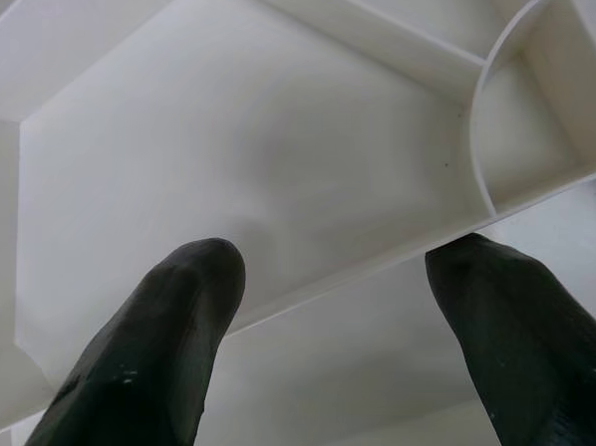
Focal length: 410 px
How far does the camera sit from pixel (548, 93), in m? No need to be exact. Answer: Roughly 0.10 m.
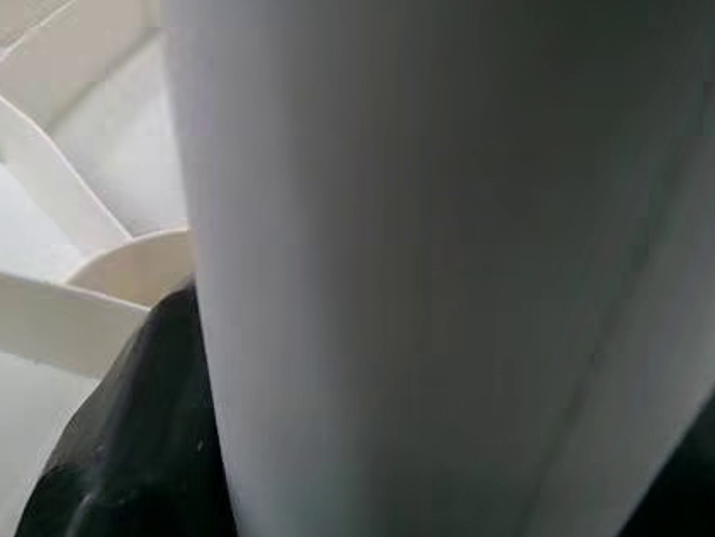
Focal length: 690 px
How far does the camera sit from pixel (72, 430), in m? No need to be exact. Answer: Roughly 0.06 m.
